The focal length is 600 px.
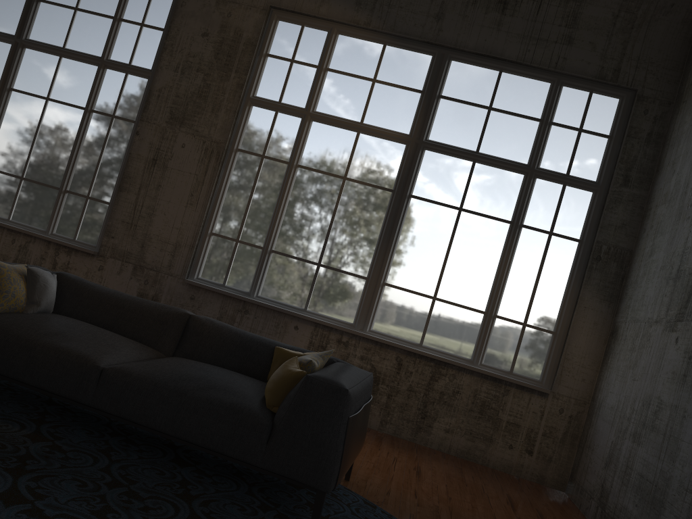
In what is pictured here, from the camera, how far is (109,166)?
7269 mm

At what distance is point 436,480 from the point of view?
17.0 ft

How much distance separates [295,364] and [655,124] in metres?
5.07

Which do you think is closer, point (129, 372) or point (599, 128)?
point (129, 372)

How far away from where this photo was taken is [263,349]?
425 cm

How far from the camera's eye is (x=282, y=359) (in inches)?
161

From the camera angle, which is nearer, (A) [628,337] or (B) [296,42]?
(A) [628,337]

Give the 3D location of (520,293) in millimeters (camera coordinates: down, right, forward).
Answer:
(161, 1905, 6531)

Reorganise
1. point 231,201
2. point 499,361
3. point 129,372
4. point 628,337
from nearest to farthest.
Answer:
point 129,372
point 628,337
point 499,361
point 231,201

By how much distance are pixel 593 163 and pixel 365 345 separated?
3189 millimetres

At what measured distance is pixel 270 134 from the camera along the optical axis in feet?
23.0

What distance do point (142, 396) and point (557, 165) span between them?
5.08 meters

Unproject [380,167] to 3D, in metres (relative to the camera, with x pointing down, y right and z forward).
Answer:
(-1.27, 0.40, 6.83)

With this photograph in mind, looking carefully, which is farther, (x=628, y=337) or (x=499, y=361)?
(x=499, y=361)

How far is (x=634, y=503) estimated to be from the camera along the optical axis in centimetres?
453

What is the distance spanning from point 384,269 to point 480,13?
10.1 ft

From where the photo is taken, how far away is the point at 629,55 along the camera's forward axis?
21.3 feet

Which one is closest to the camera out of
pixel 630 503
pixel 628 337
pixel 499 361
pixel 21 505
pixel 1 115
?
pixel 21 505

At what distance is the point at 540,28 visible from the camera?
6642mm

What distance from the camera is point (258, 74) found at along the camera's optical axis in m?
7.09

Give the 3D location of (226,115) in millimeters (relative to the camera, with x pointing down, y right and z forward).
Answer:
(-1917, -1411, 7047)

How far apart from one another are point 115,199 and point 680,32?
6593mm

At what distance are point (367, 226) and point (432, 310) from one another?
1.20 meters
